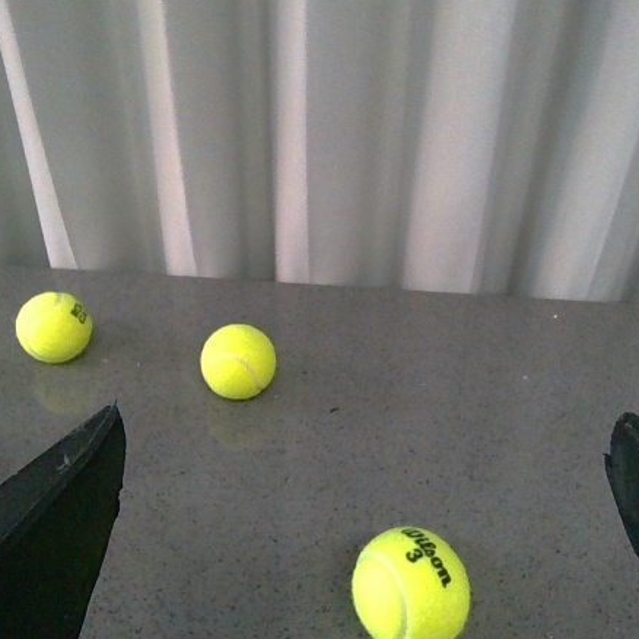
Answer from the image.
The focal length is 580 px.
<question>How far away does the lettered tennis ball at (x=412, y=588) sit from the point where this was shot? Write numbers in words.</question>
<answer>Thirty centimetres.</answer>
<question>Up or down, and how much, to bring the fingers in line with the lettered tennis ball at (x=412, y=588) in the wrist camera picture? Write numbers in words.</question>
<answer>Twenty-two centimetres down.</answer>
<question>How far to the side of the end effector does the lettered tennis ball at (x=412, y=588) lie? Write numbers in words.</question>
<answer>Five centimetres right.</answer>
